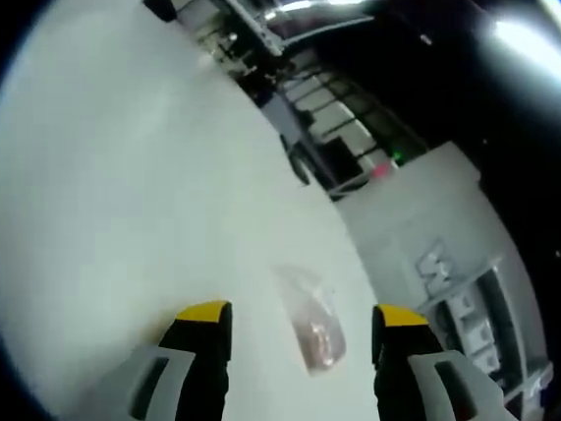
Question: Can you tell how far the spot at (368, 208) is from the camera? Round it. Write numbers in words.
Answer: two hundred fifty-nine centimetres

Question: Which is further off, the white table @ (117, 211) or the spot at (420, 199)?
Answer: the spot at (420, 199)

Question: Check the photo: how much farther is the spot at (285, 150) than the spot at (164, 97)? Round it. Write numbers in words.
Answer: forty centimetres

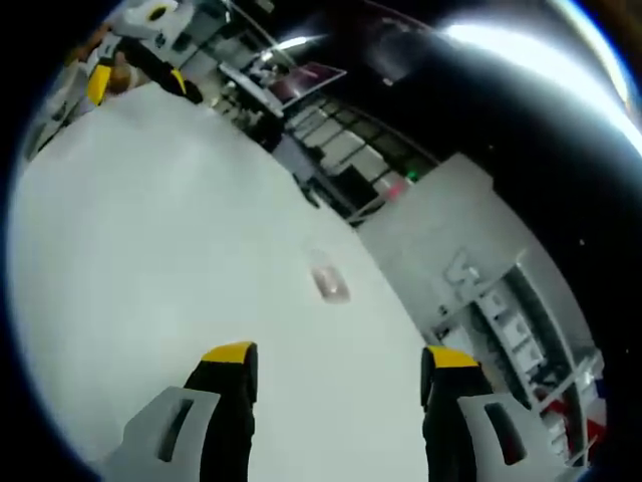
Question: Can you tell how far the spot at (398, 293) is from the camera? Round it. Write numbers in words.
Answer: two hundred sixty-four centimetres

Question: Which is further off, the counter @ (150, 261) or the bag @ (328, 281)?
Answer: the bag

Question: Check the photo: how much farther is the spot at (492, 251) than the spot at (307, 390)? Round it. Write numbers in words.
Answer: two hundred centimetres

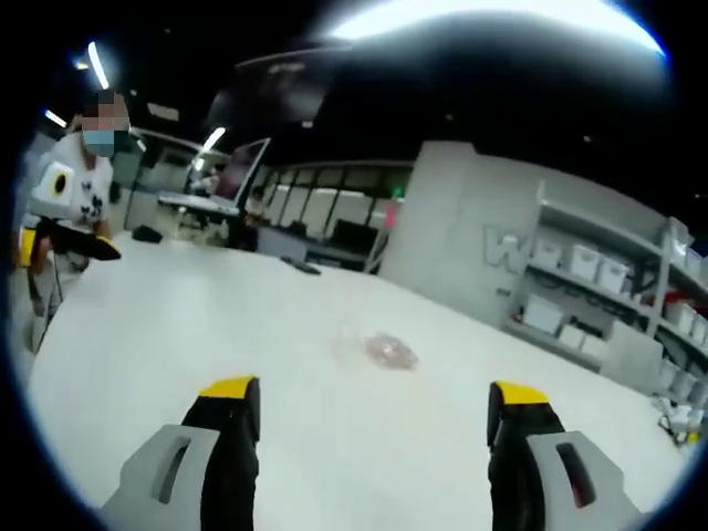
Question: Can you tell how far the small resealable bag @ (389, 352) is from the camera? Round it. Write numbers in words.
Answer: thirty-three centimetres

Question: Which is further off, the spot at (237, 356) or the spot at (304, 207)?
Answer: the spot at (304, 207)

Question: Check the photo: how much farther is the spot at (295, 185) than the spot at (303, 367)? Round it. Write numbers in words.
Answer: five hundred ten centimetres

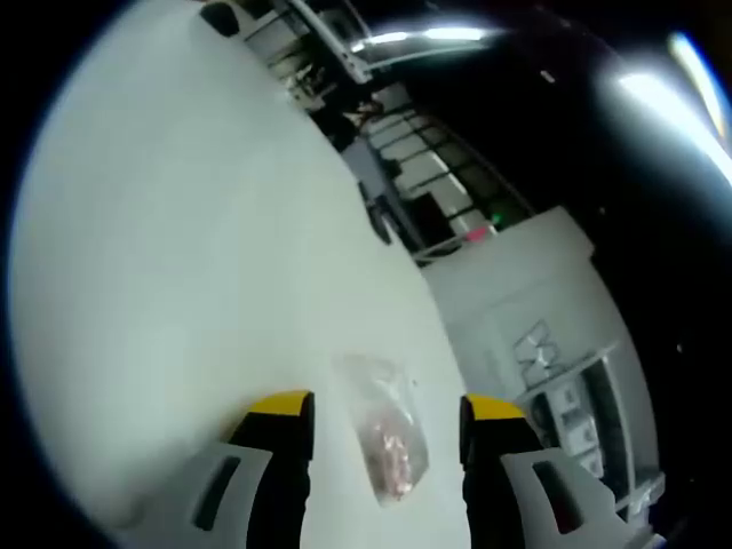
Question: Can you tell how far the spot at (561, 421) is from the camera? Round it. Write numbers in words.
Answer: one hundred twenty-two centimetres

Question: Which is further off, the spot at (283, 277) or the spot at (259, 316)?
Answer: the spot at (283, 277)

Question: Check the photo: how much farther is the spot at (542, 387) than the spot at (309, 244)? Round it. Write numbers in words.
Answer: one hundred nineteen centimetres

